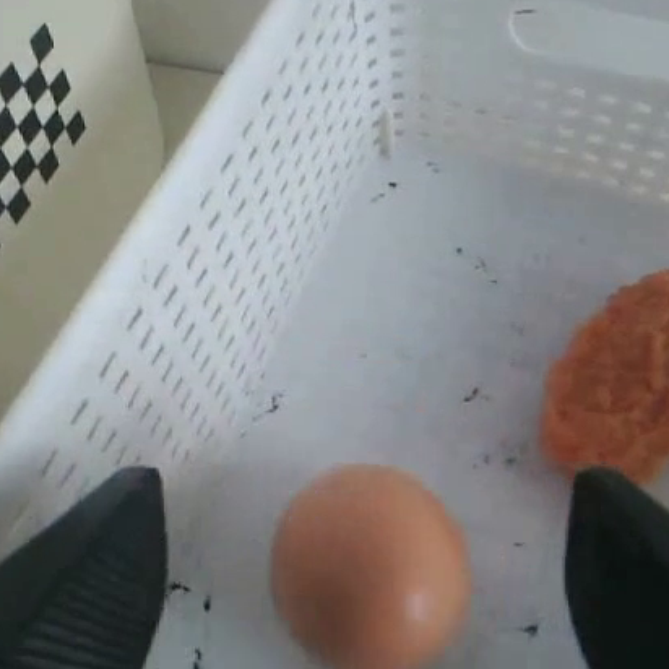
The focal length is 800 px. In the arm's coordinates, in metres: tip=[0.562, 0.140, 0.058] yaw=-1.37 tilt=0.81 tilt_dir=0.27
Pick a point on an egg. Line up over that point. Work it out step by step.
Egg: at (371, 570)
Where the gripper would land: (379, 563)
Error right in the image ≈ -0.001 m
Error up in the image ≈ -0.001 m
Image right, in the arm's axes = (cos(yaw), sin(yaw)) = (cos(-1.37), sin(-1.37)) = (0.199, -0.980)
Image up, in the arm's axes = (-sin(yaw), cos(yaw)) = (0.980, 0.199)
Move = error right × image right + error up × image up = -0.001 × (0.199, -0.980) + (-0.001) × (0.980, 0.199) = (-0.001, 0.001) m
Target = tip + move = (0.562, 0.140) + (-0.001, 0.001) = (0.561, 0.141) m
Length of the move = √((-0.001)² + 0.001²) = 0.001 m
Lined up already (within 0.02 m)? 0.001 < 0.02, so yes
